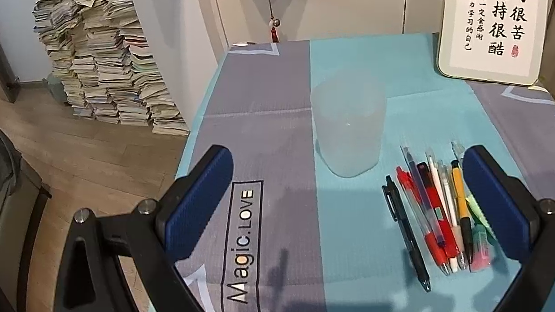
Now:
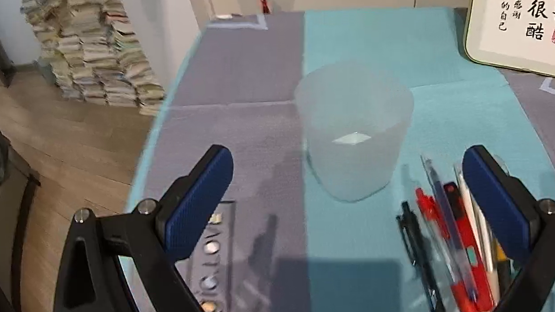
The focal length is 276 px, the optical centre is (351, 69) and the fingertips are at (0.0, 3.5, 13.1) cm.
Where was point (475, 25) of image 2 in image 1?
[445, 47]
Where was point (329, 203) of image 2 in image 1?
[333, 178]
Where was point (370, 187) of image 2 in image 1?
[363, 166]
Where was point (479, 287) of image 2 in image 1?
[446, 237]
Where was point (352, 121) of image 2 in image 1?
[349, 118]
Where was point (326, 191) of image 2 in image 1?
[330, 169]
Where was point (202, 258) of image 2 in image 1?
[238, 222]
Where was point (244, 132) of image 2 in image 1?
[266, 133]
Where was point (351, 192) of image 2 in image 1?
[349, 169]
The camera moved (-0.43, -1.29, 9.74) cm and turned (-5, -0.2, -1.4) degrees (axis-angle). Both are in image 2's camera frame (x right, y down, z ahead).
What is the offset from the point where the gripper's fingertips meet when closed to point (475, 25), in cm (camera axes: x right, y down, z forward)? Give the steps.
Match in image 1: (445, 47)
Lens distortion: too large to triangulate
Depth by eye ≈ 32.5 cm
Right of the camera ≈ 15.9 cm
Down from the camera ≈ -5.6 cm
Offset = (right, down, depth) - fingertips = (15.9, -5.6, 32.5) - (0.0, 3.5, 13.1) = (15.9, -9.1, 19.4) cm
Would closing now pinch that exact spot? no
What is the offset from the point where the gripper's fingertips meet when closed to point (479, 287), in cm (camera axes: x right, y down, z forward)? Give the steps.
Match in image 1: (446, 237)
Lens distortion: too large to triangulate
Depth by eye ≈ 13.7 cm
Right of the camera ≈ 9.4 cm
Down from the camera ≈ 16.0 cm
Offset = (right, down, depth) - fingertips = (9.4, 16.0, 13.7) - (0.0, 3.5, 13.1) = (9.4, 12.5, 0.6) cm
Would closing now pinch that exact spot? no
